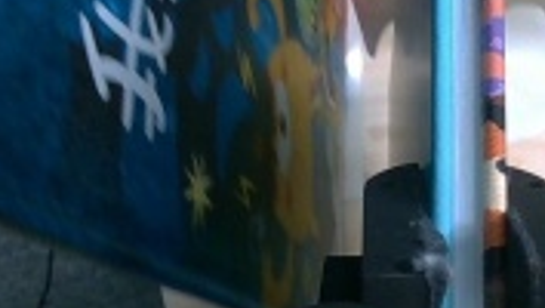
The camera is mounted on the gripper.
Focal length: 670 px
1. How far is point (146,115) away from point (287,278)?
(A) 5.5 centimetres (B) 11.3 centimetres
(B) 11.3 centimetres
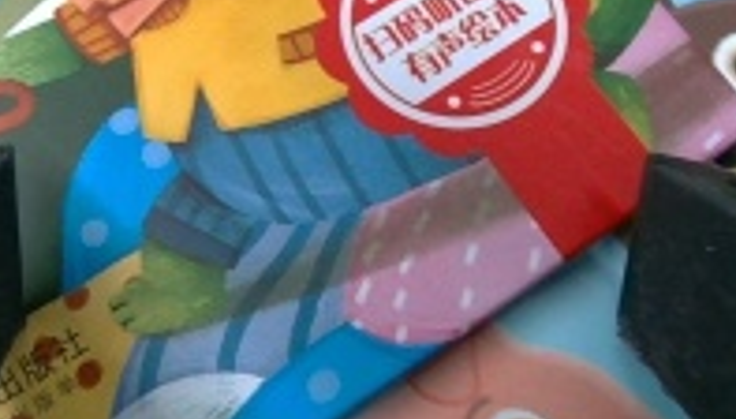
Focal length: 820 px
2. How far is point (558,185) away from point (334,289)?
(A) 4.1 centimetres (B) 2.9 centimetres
(B) 2.9 centimetres
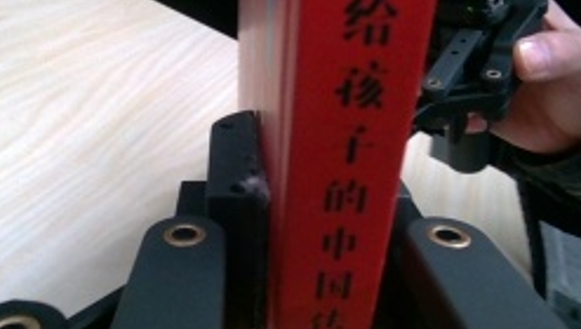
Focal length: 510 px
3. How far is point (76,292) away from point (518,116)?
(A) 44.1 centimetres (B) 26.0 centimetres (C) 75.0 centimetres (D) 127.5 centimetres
(B) 26.0 centimetres
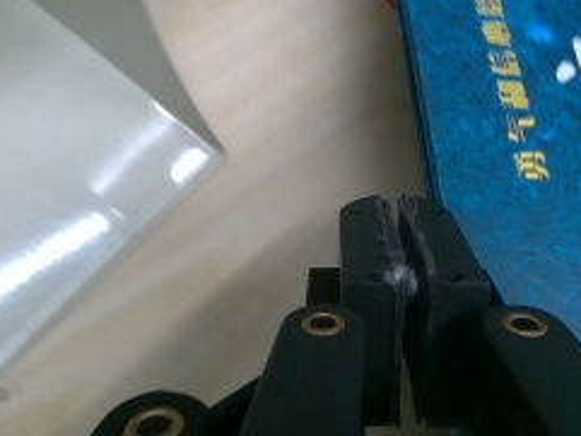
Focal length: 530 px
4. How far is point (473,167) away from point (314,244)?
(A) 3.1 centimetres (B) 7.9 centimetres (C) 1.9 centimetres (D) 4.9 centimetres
(D) 4.9 centimetres
